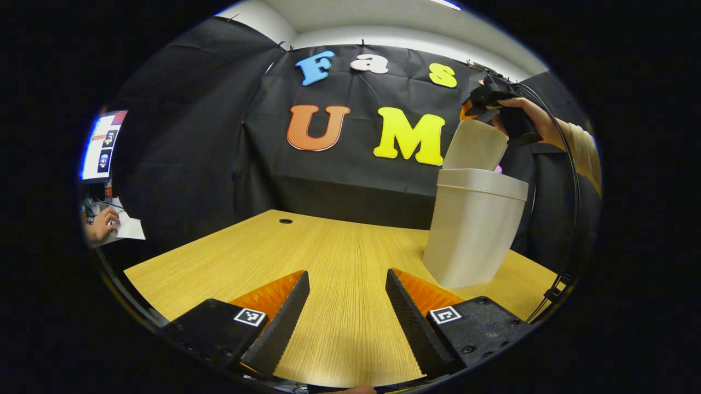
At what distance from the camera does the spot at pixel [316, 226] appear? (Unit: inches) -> 24.4 inches
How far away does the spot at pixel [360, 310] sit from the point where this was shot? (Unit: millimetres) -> 219 millimetres
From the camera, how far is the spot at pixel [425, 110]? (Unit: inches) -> 27.8 inches
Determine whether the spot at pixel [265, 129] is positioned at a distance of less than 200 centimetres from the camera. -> yes
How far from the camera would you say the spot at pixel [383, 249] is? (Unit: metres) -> 0.481 metres
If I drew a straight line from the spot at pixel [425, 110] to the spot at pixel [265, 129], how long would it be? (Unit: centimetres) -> 80.2 centimetres
